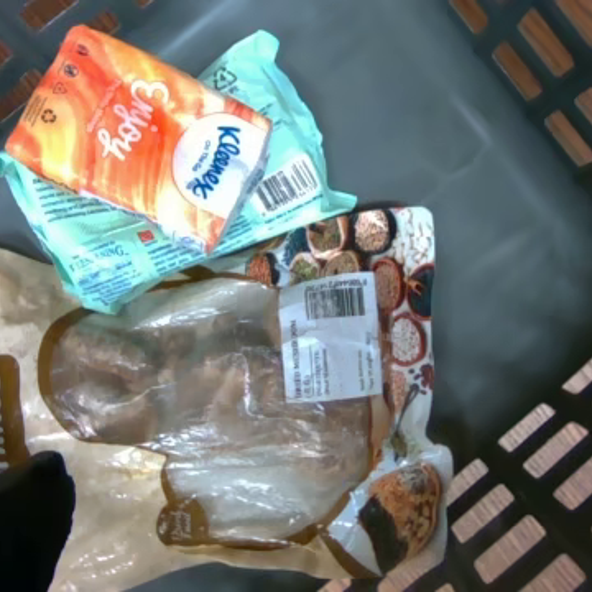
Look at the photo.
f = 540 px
Operator: How far forward must the end effector still travel before its fingertips come level with the green packet?
[A] 5.8 centimetres
[B] 27.0 centimetres
[C] 12.5 centimetres
Robot: C
Operator: Is the green packet leftward or rightward of the gripper?
[A] right
[B] left
Robot: B
Operator: Looking at the image, how far left or right of the fingertips is the white label at pixel 329,311 in cm?
Robot: 0.5 centimetres to the left
